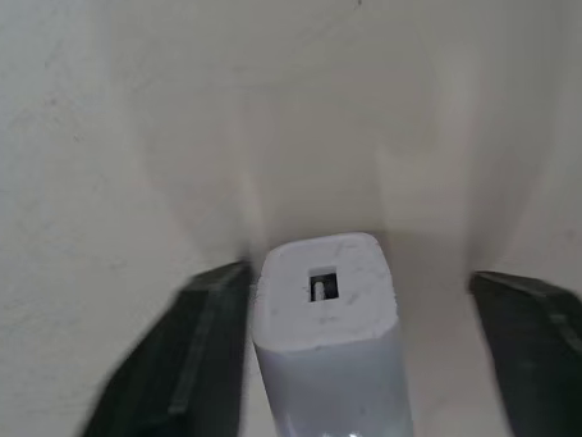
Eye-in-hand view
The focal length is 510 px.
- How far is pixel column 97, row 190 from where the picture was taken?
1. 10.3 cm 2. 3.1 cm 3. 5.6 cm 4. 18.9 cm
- 1
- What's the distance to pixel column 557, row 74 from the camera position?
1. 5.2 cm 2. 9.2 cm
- 2
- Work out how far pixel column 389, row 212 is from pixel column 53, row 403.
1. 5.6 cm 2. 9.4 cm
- 2
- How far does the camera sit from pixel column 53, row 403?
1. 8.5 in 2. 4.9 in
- 2
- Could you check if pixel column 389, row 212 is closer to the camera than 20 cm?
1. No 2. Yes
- 2
